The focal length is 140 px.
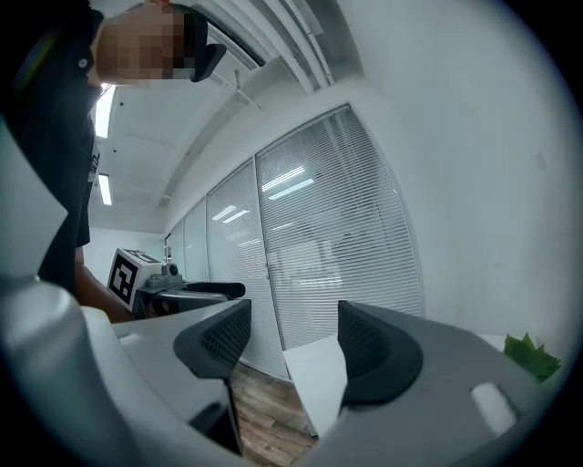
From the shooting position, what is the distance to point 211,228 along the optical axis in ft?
5.80

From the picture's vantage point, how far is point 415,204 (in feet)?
2.19

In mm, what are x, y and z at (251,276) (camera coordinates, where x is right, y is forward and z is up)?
(-377, 1278, -445)

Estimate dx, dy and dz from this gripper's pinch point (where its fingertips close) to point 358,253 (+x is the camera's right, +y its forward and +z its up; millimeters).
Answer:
(448, 732, -91)

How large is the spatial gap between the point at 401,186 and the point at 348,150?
47.3 centimetres

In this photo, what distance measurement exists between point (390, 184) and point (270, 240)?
3.361 feet

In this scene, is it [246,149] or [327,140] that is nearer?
[327,140]

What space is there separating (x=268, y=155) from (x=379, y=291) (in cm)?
154.3

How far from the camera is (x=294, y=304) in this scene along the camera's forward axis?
103.0 cm

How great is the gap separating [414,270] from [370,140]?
37.26 inches

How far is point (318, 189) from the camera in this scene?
40.32 inches

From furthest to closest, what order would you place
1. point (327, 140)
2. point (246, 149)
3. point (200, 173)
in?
point (200, 173) → point (246, 149) → point (327, 140)

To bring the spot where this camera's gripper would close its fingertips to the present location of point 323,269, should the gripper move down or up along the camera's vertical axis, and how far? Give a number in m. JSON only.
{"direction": "down", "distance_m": 0.220}

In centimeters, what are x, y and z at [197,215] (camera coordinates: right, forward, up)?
(-160.8, 210.3, 26.4)

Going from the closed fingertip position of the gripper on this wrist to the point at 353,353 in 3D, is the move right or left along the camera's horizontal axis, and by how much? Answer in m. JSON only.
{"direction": "right", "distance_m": 0.047}

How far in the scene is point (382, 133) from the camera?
777 millimetres

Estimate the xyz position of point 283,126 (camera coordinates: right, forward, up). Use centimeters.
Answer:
(-7.2, 124.7, 110.2)

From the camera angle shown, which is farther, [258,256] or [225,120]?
[225,120]

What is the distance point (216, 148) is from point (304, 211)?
2.10m

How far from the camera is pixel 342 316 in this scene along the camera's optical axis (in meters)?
0.09

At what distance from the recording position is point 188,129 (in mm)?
1737

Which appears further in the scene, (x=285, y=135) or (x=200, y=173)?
(x=200, y=173)

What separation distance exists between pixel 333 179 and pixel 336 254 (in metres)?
0.55

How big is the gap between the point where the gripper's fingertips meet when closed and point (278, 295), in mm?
1131

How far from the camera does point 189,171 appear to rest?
2.65 meters

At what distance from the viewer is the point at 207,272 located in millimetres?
1755

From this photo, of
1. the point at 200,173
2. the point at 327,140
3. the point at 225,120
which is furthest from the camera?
the point at 200,173
